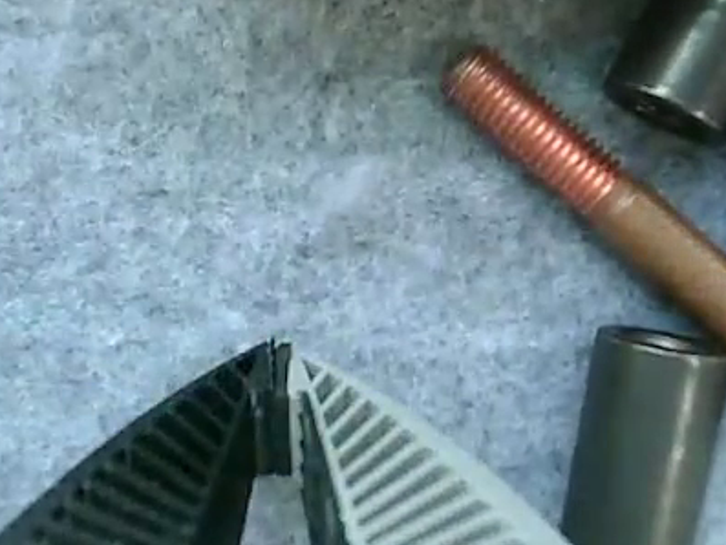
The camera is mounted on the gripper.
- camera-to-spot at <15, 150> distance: 14 cm
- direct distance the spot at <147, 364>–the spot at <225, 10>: 6 cm
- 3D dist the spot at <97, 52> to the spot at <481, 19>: 6 cm
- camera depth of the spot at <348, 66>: 13 cm
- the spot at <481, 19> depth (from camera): 13 cm
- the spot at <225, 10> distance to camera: 13 cm
